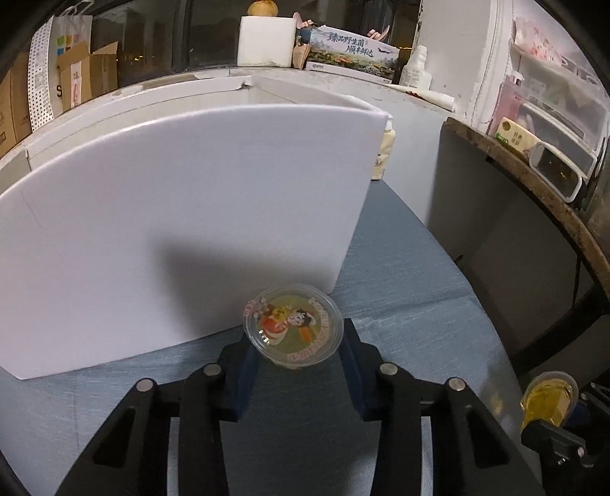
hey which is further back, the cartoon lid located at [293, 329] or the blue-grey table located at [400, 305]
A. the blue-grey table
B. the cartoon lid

A.

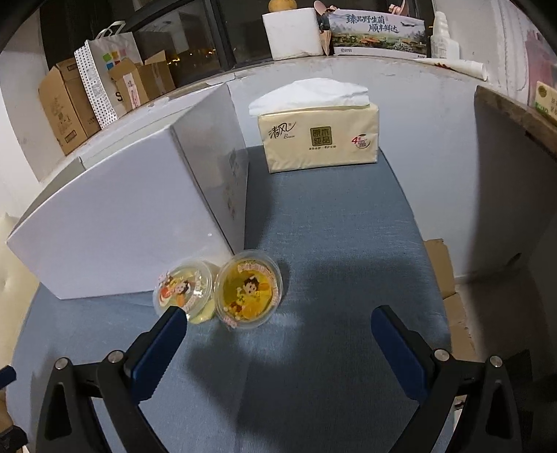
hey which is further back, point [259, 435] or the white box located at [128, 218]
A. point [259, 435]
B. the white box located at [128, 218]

B.

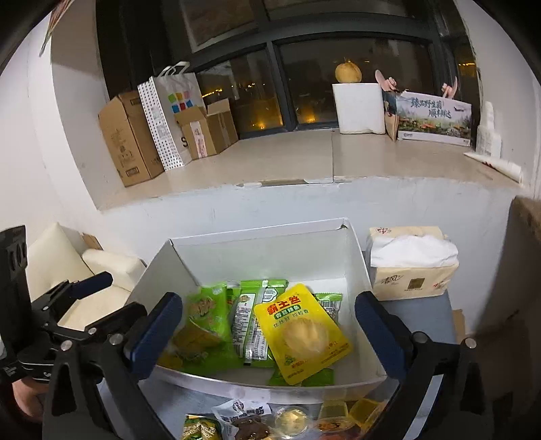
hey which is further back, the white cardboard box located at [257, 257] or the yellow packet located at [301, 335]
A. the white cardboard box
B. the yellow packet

A.

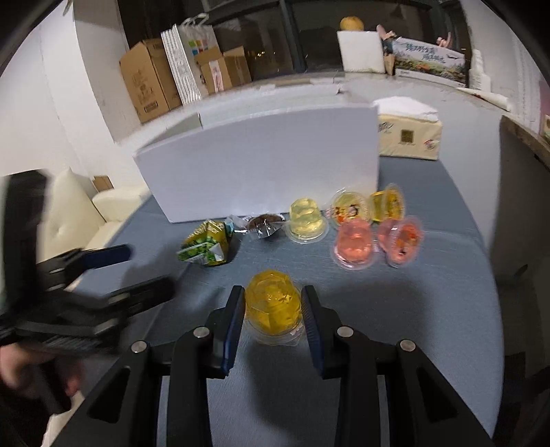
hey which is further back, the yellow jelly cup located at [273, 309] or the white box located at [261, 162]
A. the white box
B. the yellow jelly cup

A.

